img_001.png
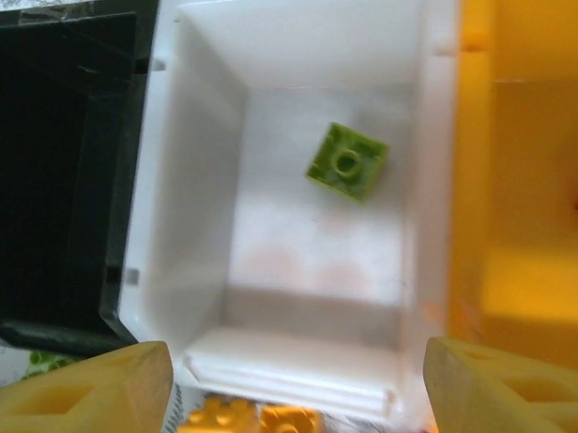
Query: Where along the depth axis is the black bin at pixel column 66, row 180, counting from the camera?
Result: 245 mm
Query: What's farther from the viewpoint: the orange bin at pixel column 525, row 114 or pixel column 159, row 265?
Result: The orange bin at pixel column 525, row 114
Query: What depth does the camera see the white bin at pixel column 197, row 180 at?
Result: 174 mm
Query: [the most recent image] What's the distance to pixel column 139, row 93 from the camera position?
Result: 156 mm
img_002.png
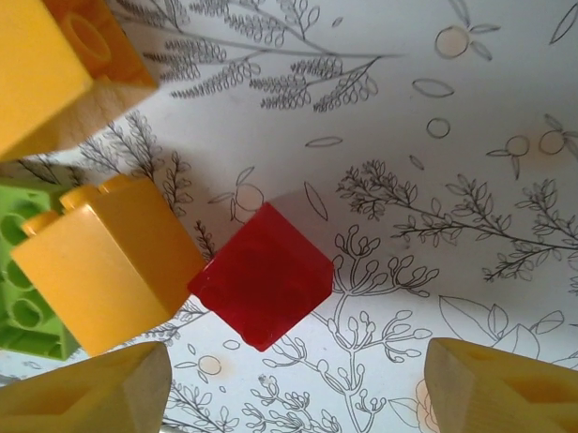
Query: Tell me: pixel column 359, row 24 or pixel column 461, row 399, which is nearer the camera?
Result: Pixel column 461, row 399
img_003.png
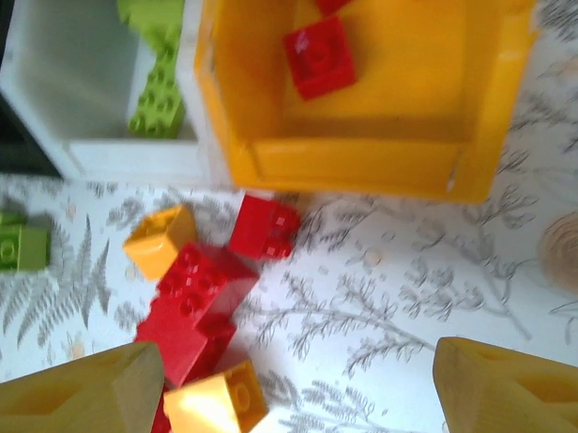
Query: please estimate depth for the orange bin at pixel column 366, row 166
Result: 163 mm
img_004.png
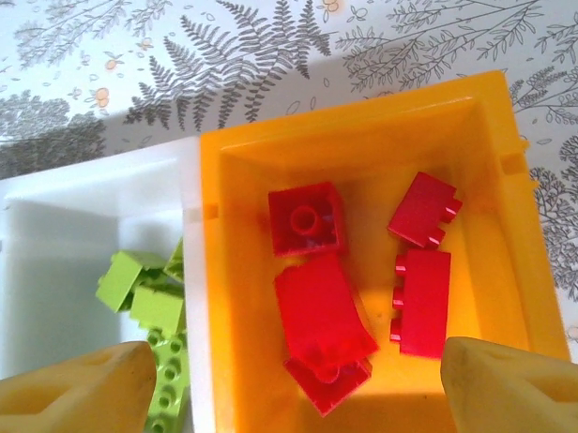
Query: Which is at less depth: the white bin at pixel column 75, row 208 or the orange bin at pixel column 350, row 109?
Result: The orange bin
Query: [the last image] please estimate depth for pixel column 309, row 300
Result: 160 mm
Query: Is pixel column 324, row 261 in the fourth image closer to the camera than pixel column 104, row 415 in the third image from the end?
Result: No
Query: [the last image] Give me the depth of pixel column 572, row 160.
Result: 183 mm
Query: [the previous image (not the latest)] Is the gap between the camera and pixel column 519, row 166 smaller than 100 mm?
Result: No
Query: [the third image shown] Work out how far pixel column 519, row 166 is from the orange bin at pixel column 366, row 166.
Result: 80 mm
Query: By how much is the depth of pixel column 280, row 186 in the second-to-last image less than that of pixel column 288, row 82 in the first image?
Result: 33 mm
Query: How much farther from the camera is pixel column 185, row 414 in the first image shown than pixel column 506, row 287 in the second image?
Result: 101 mm
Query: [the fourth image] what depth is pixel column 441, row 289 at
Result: 161 mm
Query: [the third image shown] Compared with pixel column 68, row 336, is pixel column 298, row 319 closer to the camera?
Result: Yes
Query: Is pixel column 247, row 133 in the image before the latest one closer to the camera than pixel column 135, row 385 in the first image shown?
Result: No
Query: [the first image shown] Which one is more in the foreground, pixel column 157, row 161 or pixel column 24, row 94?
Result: Pixel column 157, row 161
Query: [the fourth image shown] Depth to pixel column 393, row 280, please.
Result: 197 mm
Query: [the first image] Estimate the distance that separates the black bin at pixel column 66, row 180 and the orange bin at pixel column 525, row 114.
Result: 277 mm
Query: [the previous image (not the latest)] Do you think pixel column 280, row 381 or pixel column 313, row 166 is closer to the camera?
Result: Pixel column 313, row 166
